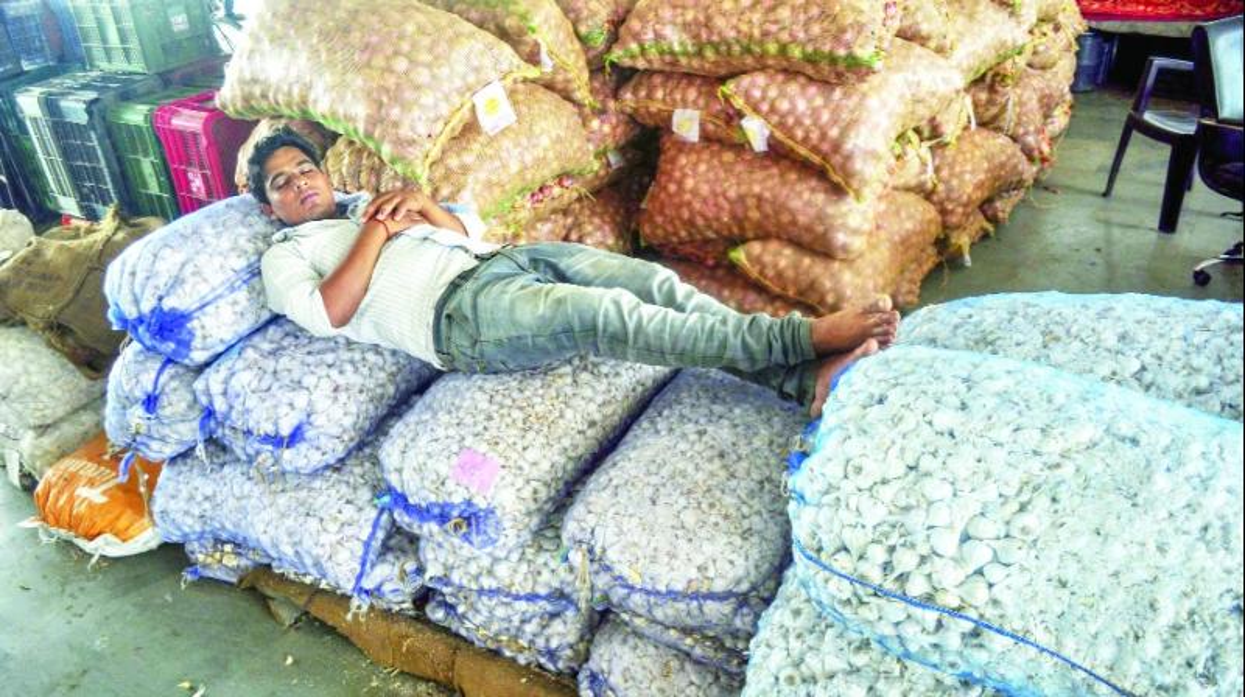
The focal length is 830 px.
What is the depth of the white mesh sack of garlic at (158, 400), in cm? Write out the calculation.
Opposite edges: (152, 352), (152, 461)
Actual size ≈ 24.2 cm
Size in pixels = 461 − 352 = 109 px
Distance = focal length × actual size / size in pixels = 830 × 24.2 / 109 = 184.3 cm
